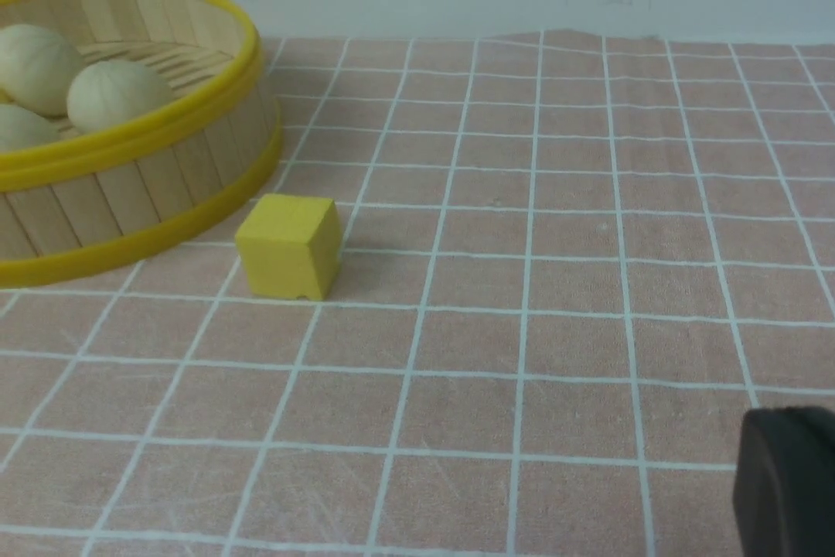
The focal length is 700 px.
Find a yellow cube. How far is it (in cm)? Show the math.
Position in the image: (290, 234)
Edge pixels: (236, 242), (338, 251)
Apparent span = √((338 - 236)² + (251 - 242)²) = 102 px
True span ≈ 4.8 cm
Distance = focal length · true span / apparent span = 700 · 4.8 / 102 = 32.9 cm
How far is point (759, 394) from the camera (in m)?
0.29
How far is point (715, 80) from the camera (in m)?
0.51
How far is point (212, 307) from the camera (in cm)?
33.6
